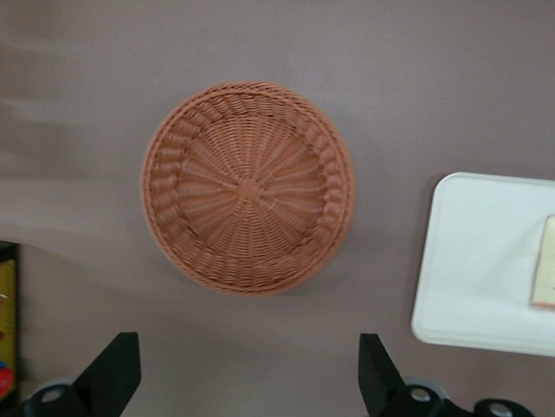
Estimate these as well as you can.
point-to-point distance the round reddish-brown wicker basket near <249, 186>–the tray near <470, 271> = 35.9 centimetres
straight-line distance the spot at <533, 352> to the spot at <356, 339> = 27.6 centimetres
estimated 3D distance, the spot at <547, 104> to the spot at <536, 177> = 10.1 centimetres
